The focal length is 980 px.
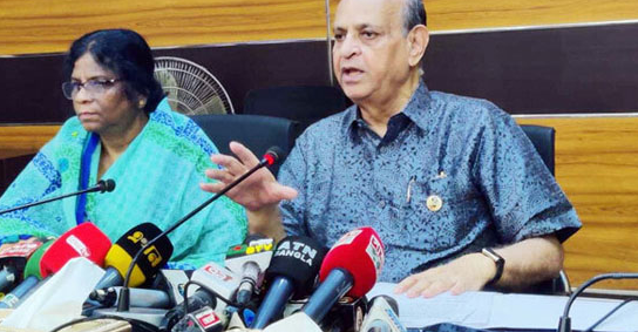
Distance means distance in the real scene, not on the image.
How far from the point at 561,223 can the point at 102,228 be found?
1.02 meters

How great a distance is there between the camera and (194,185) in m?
2.34

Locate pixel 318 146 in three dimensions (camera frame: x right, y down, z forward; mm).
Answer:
(-1, -46, 2242)

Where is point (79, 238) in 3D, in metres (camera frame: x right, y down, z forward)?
(-0.36, 0.11, 1.45)

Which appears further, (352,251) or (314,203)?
(314,203)

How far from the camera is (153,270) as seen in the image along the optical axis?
144cm

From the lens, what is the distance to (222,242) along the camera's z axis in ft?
7.11

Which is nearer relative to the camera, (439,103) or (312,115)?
(439,103)

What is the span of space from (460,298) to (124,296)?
599 mm

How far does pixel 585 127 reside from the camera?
3.59 m

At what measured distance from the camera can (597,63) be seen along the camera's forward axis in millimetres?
3539

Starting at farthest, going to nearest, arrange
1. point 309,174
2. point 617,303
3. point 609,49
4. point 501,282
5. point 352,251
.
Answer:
1. point 609,49
2. point 309,174
3. point 501,282
4. point 617,303
5. point 352,251

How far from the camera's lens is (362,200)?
214cm

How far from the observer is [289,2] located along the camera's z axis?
4.02 m

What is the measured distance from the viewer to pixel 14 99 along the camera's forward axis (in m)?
4.63

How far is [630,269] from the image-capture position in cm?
351

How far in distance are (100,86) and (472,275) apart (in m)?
1.02

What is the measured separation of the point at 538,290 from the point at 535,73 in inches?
70.8

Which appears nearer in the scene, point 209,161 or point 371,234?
point 371,234

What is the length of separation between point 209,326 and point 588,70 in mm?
2641

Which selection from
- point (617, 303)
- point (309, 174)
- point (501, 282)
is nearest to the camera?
point (617, 303)

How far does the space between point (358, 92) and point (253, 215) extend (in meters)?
0.39

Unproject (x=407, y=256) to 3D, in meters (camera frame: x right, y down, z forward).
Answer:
(0.19, 0.19, 2.07)
